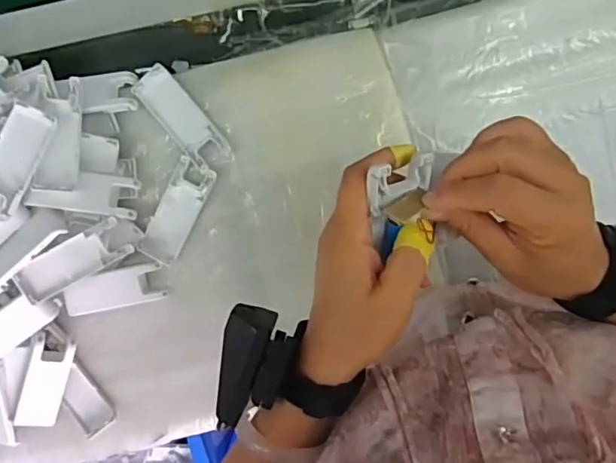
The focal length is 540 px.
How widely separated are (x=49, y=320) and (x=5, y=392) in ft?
0.279

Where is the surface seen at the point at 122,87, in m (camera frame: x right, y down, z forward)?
(-0.178, -0.138, 0.522)

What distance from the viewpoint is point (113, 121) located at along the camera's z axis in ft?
1.708

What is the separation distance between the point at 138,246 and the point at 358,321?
0.301 meters

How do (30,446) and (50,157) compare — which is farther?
(30,446)

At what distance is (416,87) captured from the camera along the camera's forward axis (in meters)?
0.518

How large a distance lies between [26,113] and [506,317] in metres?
0.435

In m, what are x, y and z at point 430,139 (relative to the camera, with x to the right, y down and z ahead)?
(0.117, -0.088, 0.521)

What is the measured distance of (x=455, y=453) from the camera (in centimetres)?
27.2

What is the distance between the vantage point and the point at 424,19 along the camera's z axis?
508mm

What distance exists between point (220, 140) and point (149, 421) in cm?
30.0

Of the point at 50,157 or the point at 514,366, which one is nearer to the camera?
the point at 514,366

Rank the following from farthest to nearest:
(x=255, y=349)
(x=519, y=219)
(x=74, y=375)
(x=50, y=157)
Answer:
(x=74, y=375) → (x=50, y=157) → (x=255, y=349) → (x=519, y=219)

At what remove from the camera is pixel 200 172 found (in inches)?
20.62

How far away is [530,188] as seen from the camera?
28.4cm

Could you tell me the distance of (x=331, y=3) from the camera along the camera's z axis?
51.5 cm

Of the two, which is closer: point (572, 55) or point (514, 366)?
point (514, 366)

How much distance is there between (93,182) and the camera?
1.660 ft

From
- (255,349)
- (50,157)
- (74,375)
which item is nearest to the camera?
(255,349)

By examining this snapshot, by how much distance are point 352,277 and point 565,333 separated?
0.428 feet

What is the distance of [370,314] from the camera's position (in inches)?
12.14

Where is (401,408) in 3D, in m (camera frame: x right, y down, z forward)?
(0.052, 0.098, 0.303)

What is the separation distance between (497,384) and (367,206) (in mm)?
123
